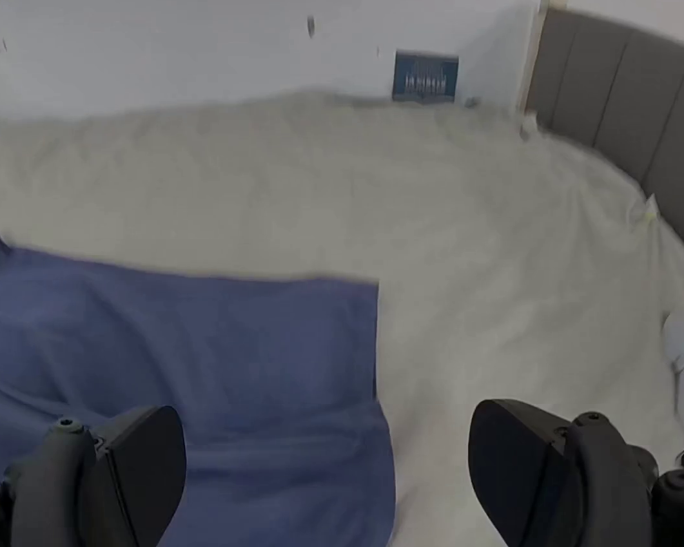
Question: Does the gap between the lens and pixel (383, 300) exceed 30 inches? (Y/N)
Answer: N

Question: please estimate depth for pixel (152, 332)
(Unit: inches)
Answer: approximately 11.8 inches

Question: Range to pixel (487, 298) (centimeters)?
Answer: approximately 34.7 centimeters

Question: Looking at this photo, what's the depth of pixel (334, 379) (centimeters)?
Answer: approximately 28.6 centimeters

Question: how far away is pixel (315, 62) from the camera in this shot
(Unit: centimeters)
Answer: approximately 83.6 centimeters

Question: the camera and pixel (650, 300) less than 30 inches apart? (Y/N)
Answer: Y

